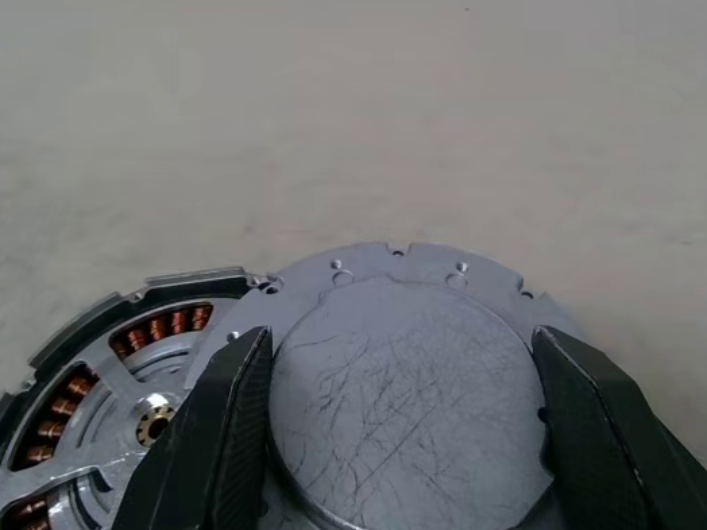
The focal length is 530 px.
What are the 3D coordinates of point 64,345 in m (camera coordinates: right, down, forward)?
(-0.072, 0.020, 0.130)

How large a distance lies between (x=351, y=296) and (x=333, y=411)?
27 mm

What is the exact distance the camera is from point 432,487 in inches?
3.29

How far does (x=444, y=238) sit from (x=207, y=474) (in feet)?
0.326

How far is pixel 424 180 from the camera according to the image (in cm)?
16.7

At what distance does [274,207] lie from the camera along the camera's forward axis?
167 millimetres

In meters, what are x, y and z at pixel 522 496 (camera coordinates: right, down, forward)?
(0.026, 0.036, 0.083)

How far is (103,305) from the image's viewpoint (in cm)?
13.8

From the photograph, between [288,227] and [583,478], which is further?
[288,227]

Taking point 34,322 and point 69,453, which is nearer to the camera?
point 69,453

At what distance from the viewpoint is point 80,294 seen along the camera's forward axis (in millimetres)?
155

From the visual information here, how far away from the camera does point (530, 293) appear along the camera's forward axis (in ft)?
0.376

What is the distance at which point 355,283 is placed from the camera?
114 mm

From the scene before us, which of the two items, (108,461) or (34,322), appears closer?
(108,461)

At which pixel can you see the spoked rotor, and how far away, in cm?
(122, 463), 10.6 cm

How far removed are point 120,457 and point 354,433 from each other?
51 mm

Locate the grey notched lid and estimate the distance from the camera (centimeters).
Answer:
(404, 402), 9.5 centimeters

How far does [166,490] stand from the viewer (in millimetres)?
65

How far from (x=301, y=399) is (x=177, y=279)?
67 millimetres
